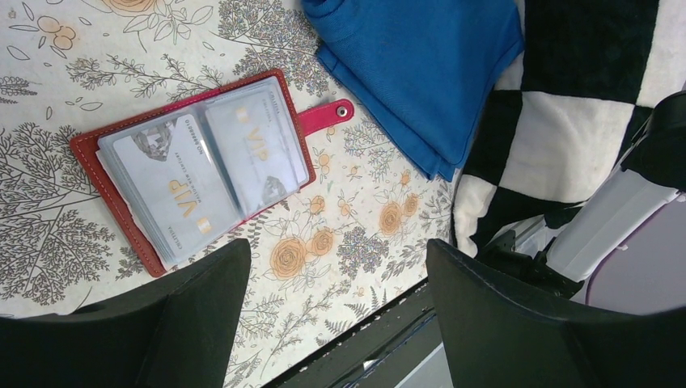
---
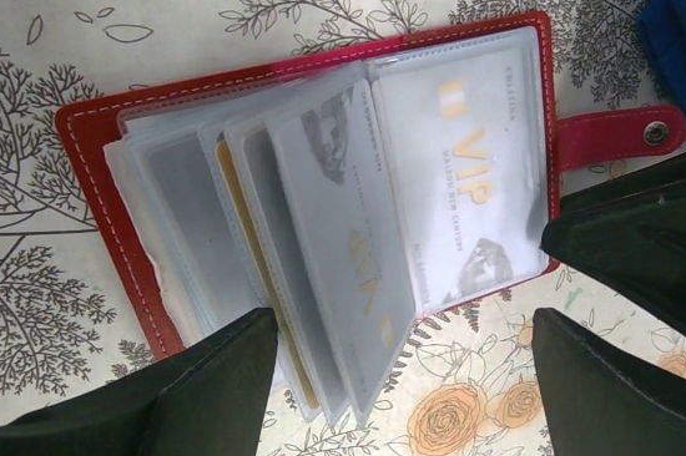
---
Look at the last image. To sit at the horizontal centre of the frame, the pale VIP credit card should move left.
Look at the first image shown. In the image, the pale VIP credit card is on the left.
